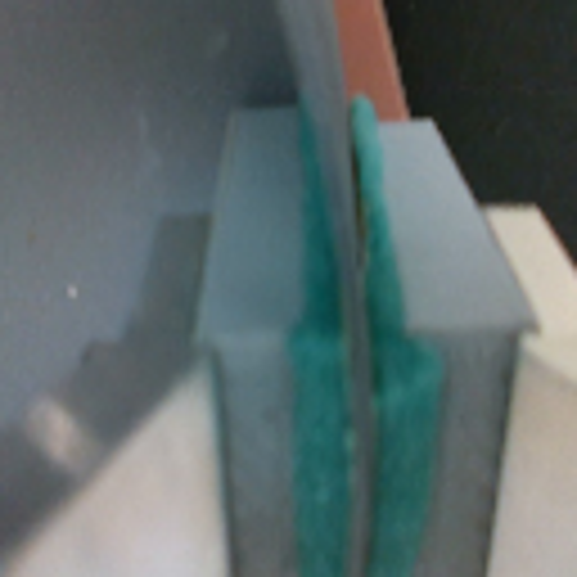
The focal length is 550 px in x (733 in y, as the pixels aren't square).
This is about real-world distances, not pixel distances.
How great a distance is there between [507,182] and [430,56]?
0.118 ft

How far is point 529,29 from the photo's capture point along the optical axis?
0.475 ft

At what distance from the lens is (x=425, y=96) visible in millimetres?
149

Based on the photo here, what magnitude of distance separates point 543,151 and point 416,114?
37 millimetres

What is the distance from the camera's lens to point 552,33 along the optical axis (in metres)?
0.145

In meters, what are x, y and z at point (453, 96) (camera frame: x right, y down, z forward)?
(0.045, -0.040, 0.150)

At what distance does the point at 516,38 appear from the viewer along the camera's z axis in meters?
0.145

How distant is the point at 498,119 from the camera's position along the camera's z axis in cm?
15.2

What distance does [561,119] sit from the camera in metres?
0.152

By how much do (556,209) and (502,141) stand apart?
2.4cm

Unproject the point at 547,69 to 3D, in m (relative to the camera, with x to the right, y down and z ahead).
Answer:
(0.070, -0.045, 0.148)

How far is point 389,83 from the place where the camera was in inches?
5.04

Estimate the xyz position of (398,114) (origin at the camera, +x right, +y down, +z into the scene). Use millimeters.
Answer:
(27, -32, 132)

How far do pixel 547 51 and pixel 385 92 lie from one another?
0.167 feet

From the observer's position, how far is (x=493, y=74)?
14.8 centimetres

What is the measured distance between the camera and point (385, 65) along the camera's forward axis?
0.413ft
